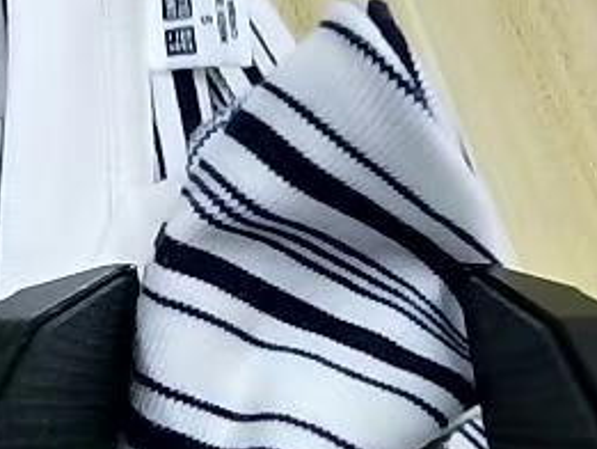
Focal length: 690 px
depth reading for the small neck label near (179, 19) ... 13.6 centimetres
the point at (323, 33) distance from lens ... 8.4 centimetres
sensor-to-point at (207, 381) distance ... 8.9 centimetres
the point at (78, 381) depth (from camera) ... 7.7 centimetres
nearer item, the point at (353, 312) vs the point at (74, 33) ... the point at (353, 312)
